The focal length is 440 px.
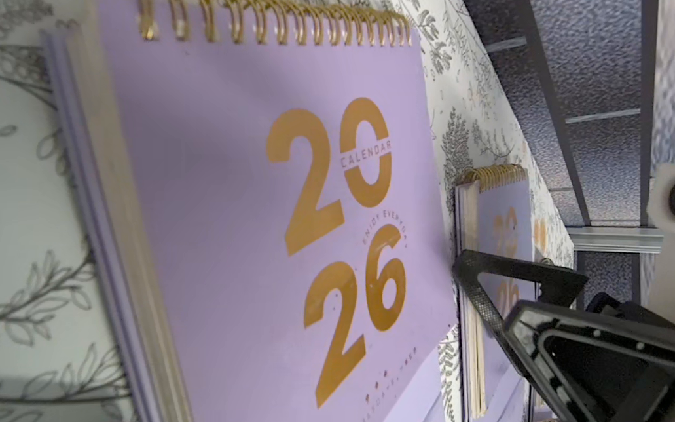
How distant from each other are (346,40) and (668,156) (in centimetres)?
54.9

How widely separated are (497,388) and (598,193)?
460mm

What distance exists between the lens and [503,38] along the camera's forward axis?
38.5cm

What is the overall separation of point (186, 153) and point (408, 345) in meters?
0.146

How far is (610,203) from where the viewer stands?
695mm

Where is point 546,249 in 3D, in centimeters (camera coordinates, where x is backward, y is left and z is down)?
(-54.9, -25.9, 4.3)

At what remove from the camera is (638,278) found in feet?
2.548

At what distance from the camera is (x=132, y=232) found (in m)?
0.094

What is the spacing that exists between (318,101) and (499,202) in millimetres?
209

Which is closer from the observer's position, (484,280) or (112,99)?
(112,99)

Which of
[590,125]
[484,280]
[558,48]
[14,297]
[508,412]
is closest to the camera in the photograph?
[14,297]

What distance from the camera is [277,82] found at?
129 millimetres

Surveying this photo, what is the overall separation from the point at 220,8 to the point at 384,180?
96 millimetres

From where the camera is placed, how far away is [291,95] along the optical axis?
13.4cm

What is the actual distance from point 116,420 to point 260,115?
77 mm

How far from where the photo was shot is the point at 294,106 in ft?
0.445

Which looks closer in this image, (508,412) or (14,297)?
(14,297)

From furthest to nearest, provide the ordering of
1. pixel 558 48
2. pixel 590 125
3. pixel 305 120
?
pixel 590 125
pixel 558 48
pixel 305 120

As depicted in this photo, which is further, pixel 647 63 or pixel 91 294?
pixel 647 63

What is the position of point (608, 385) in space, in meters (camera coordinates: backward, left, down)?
(-0.181, -0.110, 0.066)

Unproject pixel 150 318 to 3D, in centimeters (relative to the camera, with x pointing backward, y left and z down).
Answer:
(-9.8, 4.1, 2.2)

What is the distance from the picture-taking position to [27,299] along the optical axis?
0.271 ft

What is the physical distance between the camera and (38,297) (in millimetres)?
84
